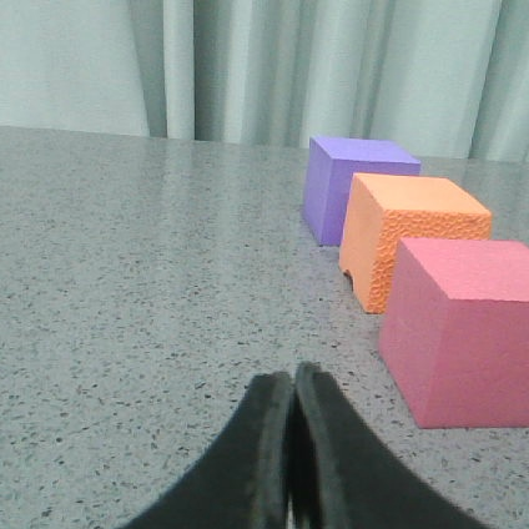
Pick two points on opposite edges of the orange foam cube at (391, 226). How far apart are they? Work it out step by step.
Actual size ≈ 8.1 cm
Endpoints: (339, 264), (453, 183)
Size in the image = √((453 − 339)² + (264 − 183)²) = 140 px
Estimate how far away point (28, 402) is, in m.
0.231
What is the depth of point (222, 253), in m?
0.376
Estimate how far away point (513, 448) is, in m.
0.237
